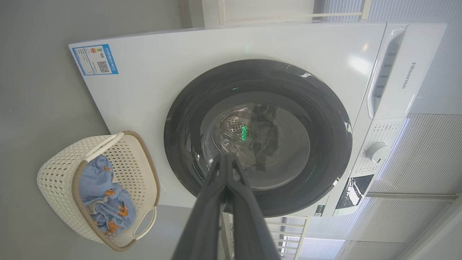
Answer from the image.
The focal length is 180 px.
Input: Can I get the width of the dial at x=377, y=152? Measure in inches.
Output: around 2.0 inches
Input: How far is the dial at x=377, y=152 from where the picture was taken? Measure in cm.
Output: around 43.5 centimeters
